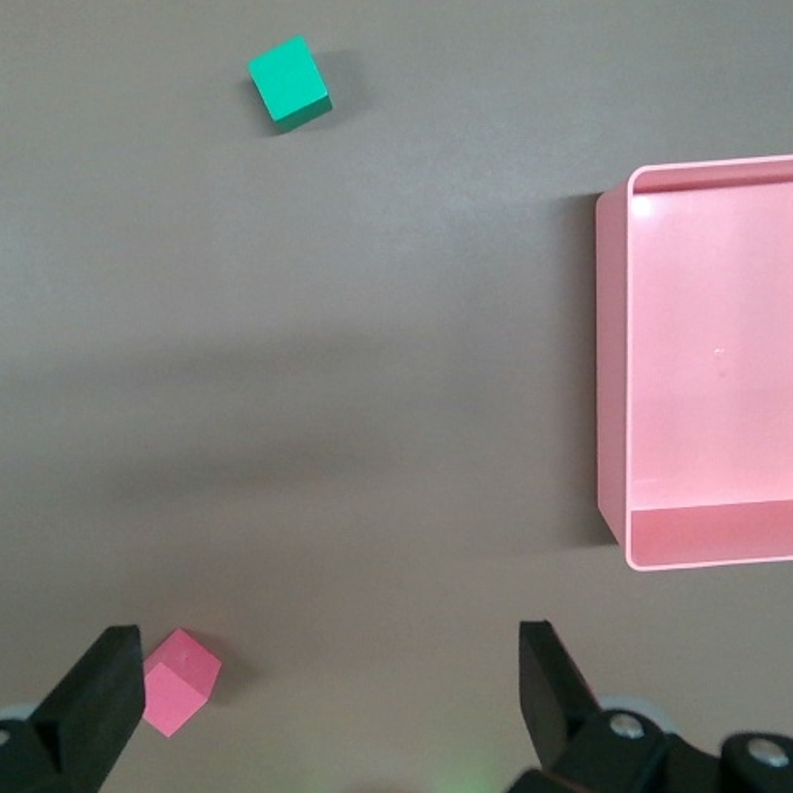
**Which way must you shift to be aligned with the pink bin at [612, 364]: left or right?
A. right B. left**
A

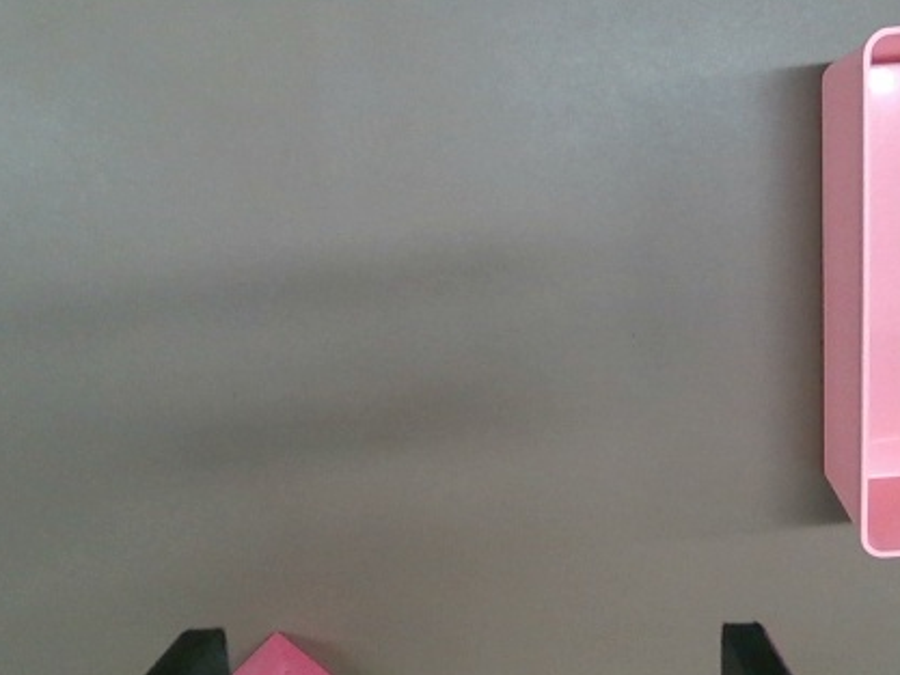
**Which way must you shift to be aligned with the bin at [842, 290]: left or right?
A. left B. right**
B

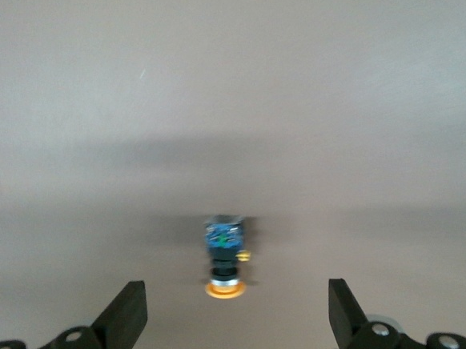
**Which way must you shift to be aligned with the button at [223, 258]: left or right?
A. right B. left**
B

